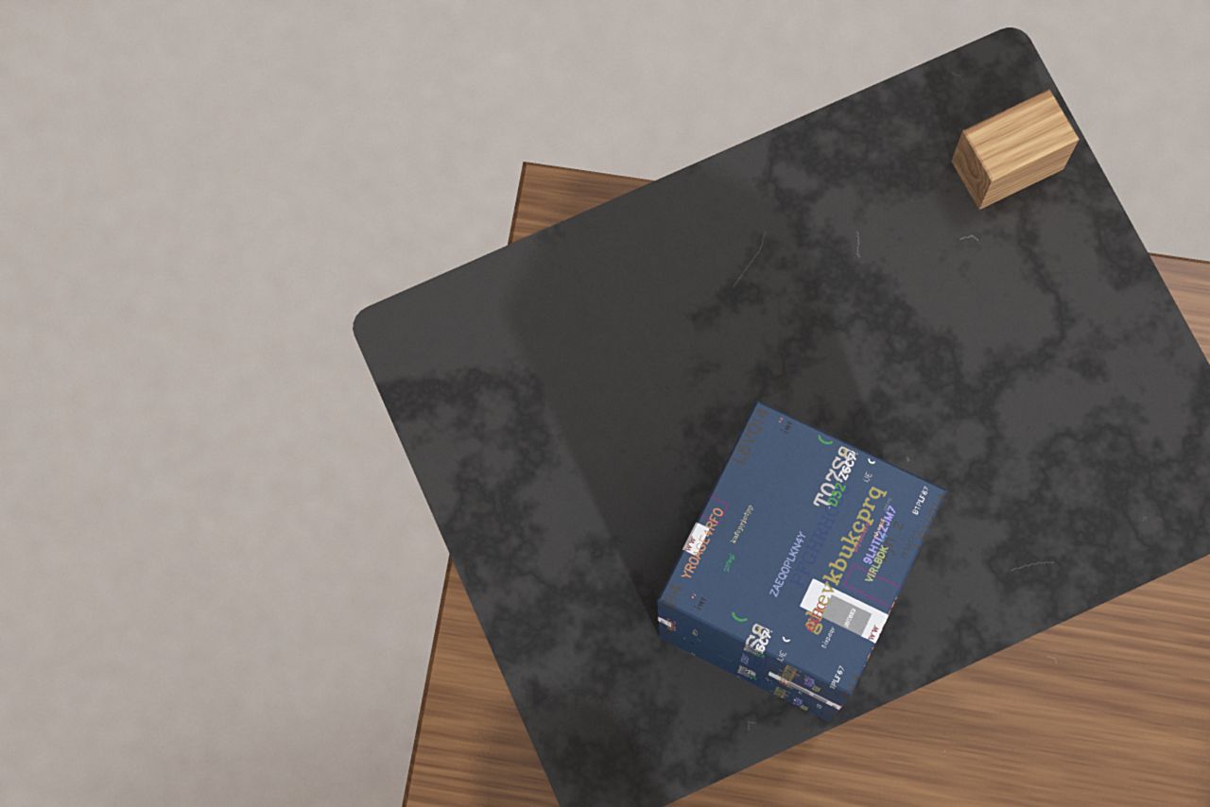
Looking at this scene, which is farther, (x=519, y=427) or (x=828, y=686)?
(x=519, y=427)

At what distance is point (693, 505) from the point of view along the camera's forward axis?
0.78m

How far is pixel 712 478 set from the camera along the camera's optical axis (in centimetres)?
78.4

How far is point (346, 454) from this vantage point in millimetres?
1552

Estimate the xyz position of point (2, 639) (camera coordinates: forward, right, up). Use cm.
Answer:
(152.6, -45.8, -17.9)

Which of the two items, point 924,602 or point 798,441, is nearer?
point 798,441

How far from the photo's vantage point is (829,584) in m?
0.67

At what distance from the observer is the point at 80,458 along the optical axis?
1.56m

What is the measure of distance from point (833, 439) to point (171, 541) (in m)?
0.95

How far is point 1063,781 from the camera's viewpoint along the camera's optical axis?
752mm

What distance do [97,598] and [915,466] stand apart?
913mm

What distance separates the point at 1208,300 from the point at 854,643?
23.5 centimetres

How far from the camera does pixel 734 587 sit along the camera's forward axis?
2.211 feet

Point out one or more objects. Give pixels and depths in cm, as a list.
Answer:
- box (796,560): 67.5 cm

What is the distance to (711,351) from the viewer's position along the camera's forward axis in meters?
0.80

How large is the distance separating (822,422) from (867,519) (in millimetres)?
115

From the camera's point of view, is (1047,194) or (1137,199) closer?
(1047,194)

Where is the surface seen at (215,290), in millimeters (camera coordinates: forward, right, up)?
(1589, -308, 89)
